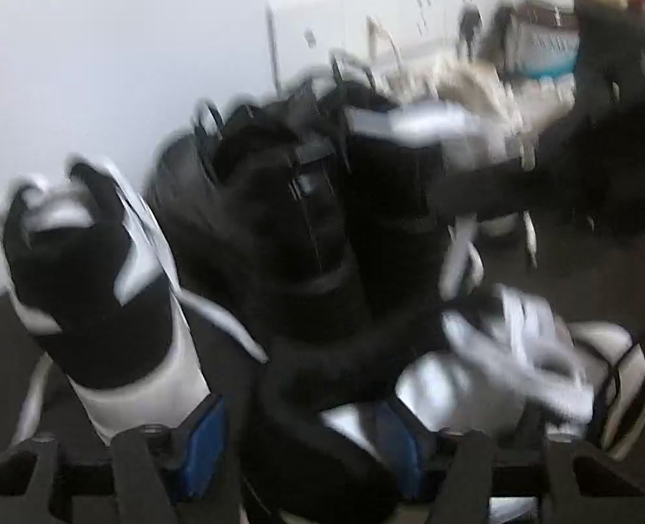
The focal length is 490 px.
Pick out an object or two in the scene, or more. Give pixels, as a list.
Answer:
- black-and-white sneaker (500, 375)
- lace (407, 123)

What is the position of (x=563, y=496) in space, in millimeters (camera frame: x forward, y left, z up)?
(67, -40, -38)

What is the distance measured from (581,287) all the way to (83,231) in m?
0.38

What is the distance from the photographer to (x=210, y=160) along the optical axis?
0.31m

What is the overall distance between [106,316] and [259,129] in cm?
16.9

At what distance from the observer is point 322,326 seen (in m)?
0.32

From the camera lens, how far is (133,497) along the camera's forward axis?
0.07 meters

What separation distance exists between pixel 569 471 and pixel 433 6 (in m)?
0.62

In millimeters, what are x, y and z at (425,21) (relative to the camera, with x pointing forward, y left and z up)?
(568, -133, 308)

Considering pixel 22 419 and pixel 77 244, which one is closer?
pixel 77 244

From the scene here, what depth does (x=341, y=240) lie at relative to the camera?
0.974 feet

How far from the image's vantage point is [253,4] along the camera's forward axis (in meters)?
0.43

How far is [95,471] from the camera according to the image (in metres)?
0.08

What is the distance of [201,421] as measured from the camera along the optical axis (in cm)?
11.2

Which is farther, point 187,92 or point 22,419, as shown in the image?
point 187,92

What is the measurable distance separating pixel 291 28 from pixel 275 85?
6.4 cm

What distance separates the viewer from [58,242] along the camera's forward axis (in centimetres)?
19.3

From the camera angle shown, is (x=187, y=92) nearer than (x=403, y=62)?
Yes
